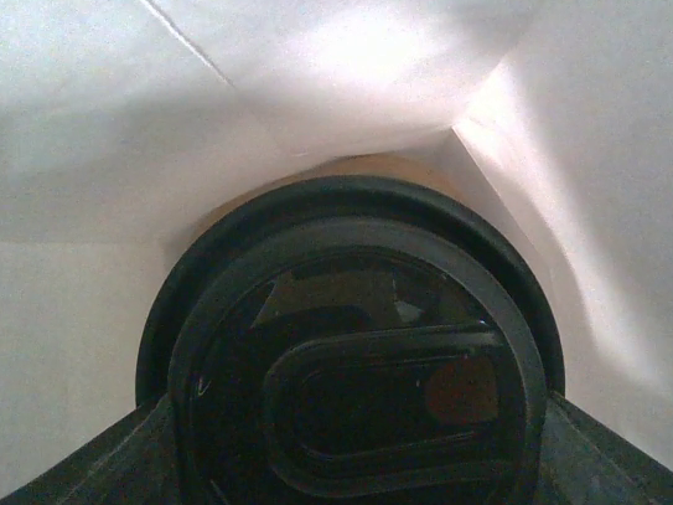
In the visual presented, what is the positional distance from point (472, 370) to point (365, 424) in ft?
0.084

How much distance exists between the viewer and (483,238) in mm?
108

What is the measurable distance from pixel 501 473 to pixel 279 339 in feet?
0.178

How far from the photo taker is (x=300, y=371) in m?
0.102

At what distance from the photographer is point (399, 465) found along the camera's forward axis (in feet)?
0.335

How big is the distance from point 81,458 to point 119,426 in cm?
1.0

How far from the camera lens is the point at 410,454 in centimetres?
10.2

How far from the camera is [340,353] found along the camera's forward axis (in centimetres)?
10.2

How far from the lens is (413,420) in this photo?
0.103 metres

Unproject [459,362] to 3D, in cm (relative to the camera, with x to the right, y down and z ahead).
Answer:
(2.6, 2.3, 10.2)

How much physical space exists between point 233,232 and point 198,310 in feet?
0.062

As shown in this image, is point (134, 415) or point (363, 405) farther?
point (363, 405)

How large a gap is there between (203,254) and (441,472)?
0.229 feet

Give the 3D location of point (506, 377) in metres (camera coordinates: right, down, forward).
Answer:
(0.035, 0.026, 0.101)

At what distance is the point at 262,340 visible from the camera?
102 mm

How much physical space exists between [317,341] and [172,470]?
1.43 inches

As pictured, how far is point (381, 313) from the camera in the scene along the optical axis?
102 mm

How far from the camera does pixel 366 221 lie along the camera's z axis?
3.96 inches

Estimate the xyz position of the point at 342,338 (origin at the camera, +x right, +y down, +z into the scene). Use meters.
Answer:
(0.001, 0.018, 0.102)
